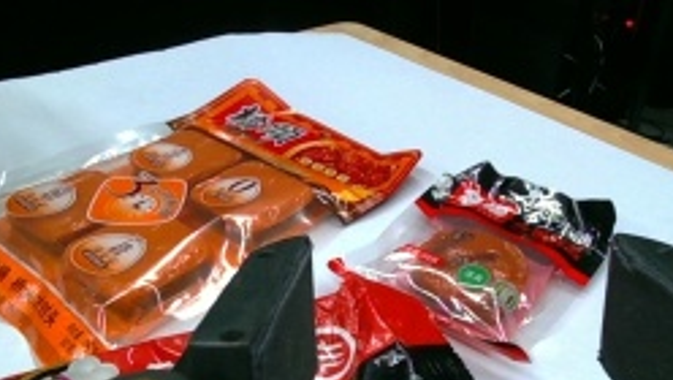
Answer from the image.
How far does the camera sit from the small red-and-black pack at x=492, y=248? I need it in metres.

0.315

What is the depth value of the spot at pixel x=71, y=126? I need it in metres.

0.490

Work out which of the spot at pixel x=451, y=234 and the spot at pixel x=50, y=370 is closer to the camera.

spot at pixel x=50, y=370

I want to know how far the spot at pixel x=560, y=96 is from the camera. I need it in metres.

1.751

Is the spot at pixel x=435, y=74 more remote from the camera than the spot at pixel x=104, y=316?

yes

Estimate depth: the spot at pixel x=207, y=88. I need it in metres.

0.552

